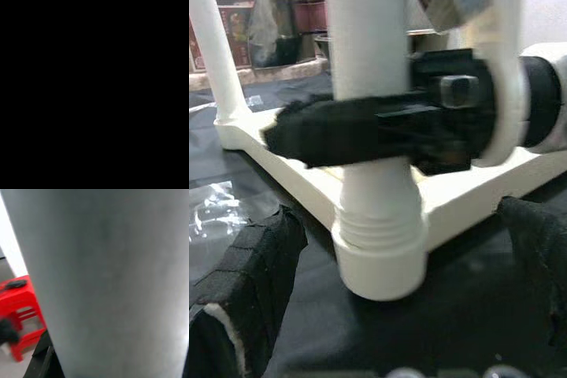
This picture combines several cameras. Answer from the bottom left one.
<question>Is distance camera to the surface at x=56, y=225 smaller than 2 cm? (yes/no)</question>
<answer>no</answer>
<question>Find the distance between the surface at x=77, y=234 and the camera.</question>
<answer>approximately 4.0 cm</answer>
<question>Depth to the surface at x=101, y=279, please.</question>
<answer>approximately 4.4 cm</answer>
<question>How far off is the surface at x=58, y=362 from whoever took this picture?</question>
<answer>approximately 6.6 cm</answer>
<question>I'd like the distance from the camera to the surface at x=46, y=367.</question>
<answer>approximately 6.0 cm</answer>
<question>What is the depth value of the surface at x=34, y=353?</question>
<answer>approximately 6.4 cm</answer>
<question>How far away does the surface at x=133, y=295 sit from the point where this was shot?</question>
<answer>approximately 4.5 cm</answer>
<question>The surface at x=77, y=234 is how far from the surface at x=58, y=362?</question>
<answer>approximately 5.2 cm</answer>
